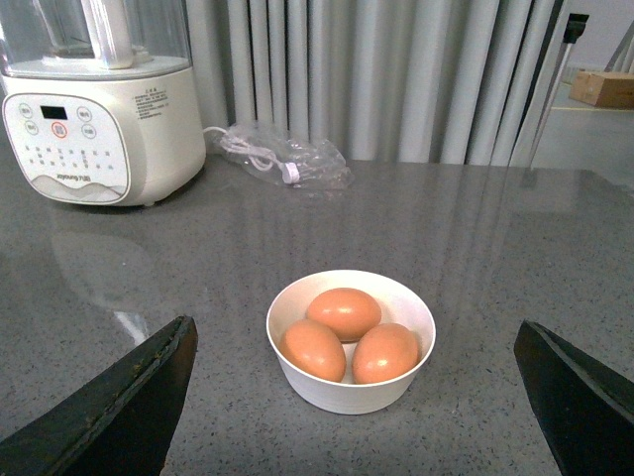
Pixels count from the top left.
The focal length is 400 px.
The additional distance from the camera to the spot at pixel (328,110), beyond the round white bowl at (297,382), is 17 in.
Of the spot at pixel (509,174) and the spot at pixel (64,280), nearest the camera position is the spot at pixel (64,280).
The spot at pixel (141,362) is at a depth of 3 in.
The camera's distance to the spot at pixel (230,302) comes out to 14 in.
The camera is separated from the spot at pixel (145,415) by 3 in.
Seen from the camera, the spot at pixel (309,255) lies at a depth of 17 in.
